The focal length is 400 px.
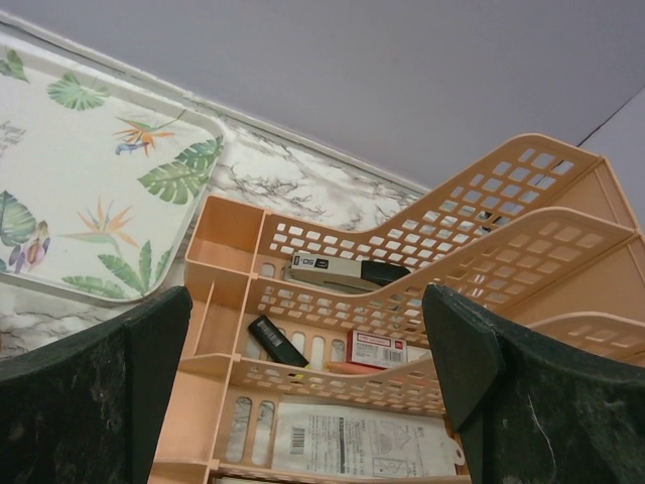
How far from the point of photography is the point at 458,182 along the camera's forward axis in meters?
0.37

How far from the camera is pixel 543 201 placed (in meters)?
0.38

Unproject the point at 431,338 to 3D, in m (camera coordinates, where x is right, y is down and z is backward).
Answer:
(0.038, 0.033, -0.140)

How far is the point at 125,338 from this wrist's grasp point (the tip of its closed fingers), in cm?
6.7

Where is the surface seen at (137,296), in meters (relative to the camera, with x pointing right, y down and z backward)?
(-0.195, 0.055, -0.412)

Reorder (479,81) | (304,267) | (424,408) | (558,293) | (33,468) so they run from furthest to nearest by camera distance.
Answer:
(479,81) → (304,267) → (424,408) → (558,293) → (33,468)

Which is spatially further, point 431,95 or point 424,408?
point 431,95

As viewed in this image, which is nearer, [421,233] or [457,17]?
[421,233]

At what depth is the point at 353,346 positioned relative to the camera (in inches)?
17.58

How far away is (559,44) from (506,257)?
0.32m

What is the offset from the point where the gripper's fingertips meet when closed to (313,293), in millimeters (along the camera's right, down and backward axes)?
(-4, 32, -247)

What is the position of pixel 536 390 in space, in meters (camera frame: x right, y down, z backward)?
(0.040, 0.027, -0.073)

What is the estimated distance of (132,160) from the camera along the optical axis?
504 millimetres

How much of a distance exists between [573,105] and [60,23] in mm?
738

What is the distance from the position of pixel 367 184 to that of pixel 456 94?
18.0cm

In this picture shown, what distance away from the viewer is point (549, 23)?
45.9 centimetres

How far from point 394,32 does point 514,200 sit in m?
0.27

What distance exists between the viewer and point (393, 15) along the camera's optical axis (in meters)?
0.48

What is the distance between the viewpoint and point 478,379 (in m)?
0.10

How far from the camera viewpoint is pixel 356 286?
1.549ft

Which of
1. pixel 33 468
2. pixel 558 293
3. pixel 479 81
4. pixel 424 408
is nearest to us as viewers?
pixel 33 468

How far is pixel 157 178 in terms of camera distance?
50.2 centimetres

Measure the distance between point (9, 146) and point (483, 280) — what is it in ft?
1.77

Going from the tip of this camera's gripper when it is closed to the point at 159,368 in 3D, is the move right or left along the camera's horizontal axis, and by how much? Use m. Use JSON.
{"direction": "left", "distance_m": 0.043}

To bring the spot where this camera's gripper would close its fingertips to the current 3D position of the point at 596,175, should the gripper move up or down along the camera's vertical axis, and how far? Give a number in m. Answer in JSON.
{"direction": "up", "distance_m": 0.076}

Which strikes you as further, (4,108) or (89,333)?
(4,108)

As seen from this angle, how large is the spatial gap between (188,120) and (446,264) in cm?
42.9
